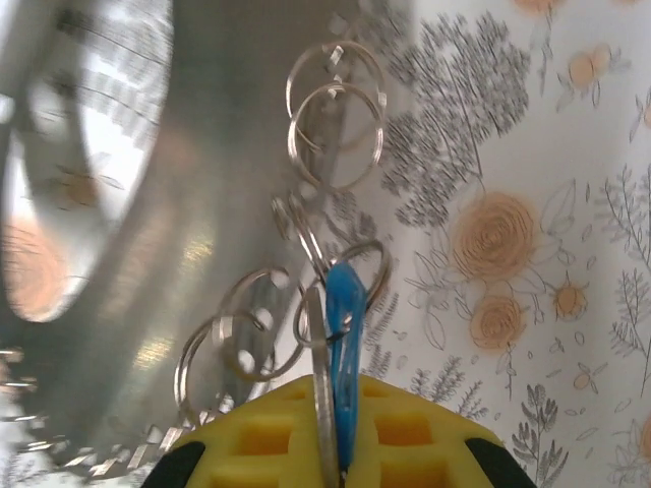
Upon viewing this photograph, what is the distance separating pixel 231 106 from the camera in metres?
0.144

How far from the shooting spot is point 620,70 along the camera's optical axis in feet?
0.545

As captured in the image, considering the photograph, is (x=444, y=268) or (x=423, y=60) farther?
(x=444, y=268)

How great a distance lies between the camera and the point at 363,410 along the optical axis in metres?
0.073

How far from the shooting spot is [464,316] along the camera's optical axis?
18.3 centimetres

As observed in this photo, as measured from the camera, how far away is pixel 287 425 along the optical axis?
0.071 meters

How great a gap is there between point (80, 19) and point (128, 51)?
0.016 metres

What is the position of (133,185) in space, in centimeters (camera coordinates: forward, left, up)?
(14.5, 7.1, 2.1)

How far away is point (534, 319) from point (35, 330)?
0.709ft

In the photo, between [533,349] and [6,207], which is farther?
[533,349]

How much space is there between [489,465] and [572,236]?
159 mm

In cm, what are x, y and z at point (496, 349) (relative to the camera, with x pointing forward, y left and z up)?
(19.0, -8.1, -5.1)

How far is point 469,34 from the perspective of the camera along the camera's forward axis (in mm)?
152

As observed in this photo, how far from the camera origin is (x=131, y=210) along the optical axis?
0.147 meters

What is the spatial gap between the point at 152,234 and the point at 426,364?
0.133 metres

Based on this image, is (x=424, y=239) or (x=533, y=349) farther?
(x=533, y=349)

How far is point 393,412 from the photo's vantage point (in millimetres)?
71

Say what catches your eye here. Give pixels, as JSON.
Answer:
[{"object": "blue key", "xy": [346, 325]}]
